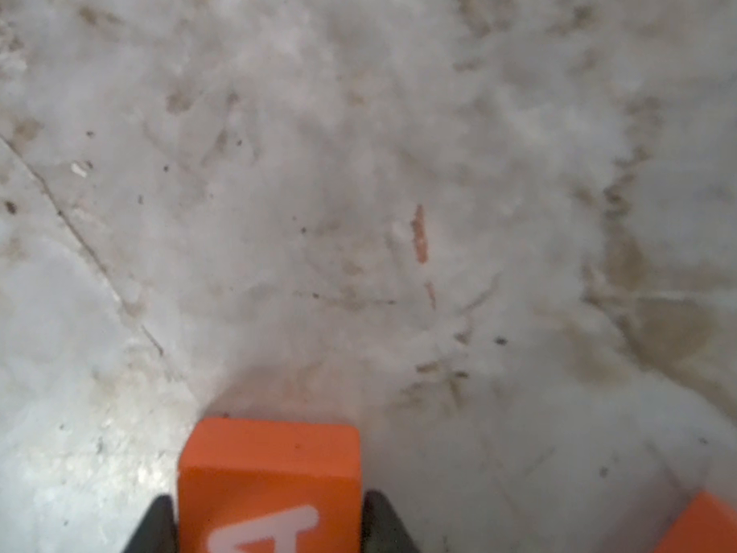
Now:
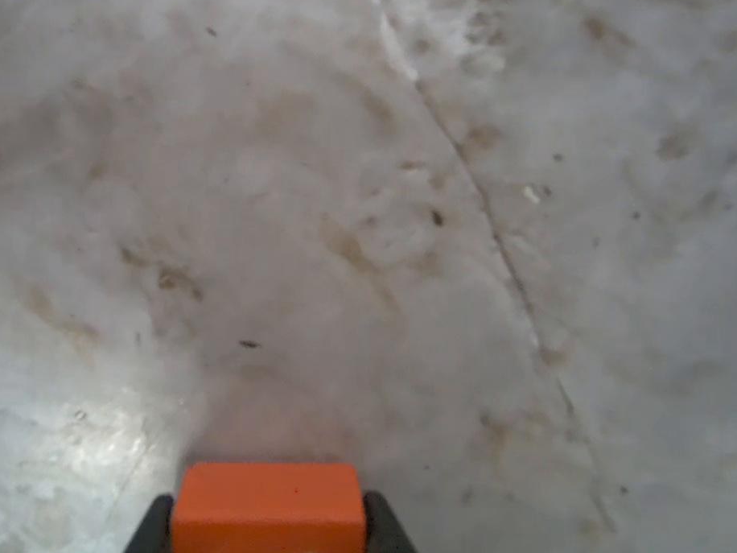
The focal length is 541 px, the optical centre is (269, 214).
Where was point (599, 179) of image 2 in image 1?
[128, 144]
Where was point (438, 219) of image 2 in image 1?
[12, 208]
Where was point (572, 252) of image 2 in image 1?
[124, 213]
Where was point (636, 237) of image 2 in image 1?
[171, 187]
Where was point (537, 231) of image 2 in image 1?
[91, 201]
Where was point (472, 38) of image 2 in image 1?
out of view
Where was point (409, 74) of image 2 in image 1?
out of view
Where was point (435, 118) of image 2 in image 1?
out of view
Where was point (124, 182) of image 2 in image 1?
out of view
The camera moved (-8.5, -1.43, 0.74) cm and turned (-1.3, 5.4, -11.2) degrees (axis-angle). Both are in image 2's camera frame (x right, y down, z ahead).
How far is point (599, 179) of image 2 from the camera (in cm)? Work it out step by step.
In image 1: (128, 144)
Lens distortion: small
Corrected for the turn = (128, 144) rotated by (1.3, -5.4, 11.2) degrees = (90, 97)
Shift in x = 90 - 599 = -509 px
Pixels from centre = 90 - 269 = -179 px
Depth = (focal length * move right - pixels from centre * move ahead) / shift = (541 * (-8.5) - (-179) * 0.74) / (-509) = (-4598.5 - (-132.46)) / (-509) = -4466.04 / (-509) = 8.8 cm
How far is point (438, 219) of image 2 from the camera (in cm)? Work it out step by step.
In image 1: (12, 208)
Lens distortion: small
Corrected for the turn = (12, 208) rotated by (1.3, -5.4, 11.2) degrees = (-46, 138)
Shift in x = -46 - 438 = -484 px
Pixels from centre = -46 - 269 = -315 px
Depth = (focal length * move right - pixels from centre * move ahead) / shift = (541 * (-8.5) - (-315) * 0.74) / (-484) = (-4598.5 - (-233.1)) / (-484) = -4365.4 / (-484) = 9.0 cm
